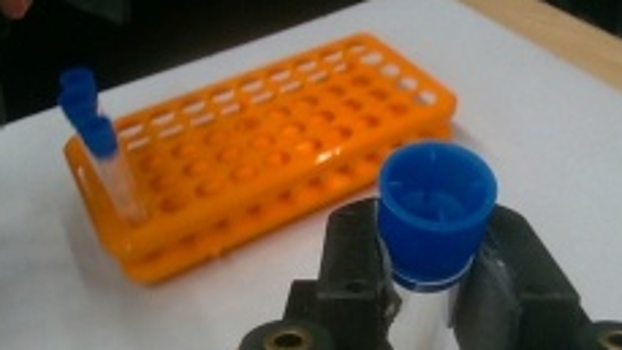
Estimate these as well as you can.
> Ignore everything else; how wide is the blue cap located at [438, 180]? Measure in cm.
1.4 cm
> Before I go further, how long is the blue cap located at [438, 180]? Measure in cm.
2.1 cm
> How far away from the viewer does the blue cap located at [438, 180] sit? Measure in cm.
8.1 cm
